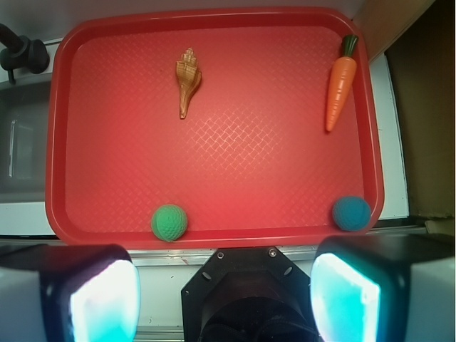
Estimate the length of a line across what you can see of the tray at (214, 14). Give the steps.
True size ≈ 43.4 cm
Edges: (47, 134), (376, 123)
Size in the image = sqrt((376 - 47)^2 + (134 - 123)^2) = 329 px
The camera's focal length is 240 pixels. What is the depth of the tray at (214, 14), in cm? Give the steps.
Distance from the camera = focal length * true size / size in the image = 240 * 43.4 / 329 = 31.7 cm
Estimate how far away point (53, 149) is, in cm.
29.9
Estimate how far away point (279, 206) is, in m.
0.30
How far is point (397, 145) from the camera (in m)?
0.31
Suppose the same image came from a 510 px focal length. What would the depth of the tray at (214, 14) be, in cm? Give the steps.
Distance from the camera = focal length * true size / size in the image = 510 * 43.4 / 329 = 67.3 cm
